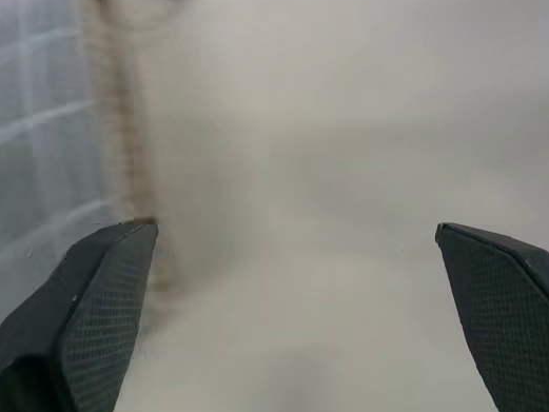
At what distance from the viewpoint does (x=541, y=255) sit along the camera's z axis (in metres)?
0.073

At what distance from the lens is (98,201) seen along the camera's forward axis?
0.145m

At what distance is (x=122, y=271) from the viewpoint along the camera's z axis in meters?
0.076

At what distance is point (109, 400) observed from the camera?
7.0 cm

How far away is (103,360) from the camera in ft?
0.223

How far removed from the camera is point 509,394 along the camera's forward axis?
0.072m

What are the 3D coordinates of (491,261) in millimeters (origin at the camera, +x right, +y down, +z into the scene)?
(41, 11, 78)

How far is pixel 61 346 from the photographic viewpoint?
5.6cm

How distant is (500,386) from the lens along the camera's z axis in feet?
0.248

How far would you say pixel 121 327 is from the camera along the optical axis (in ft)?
0.245
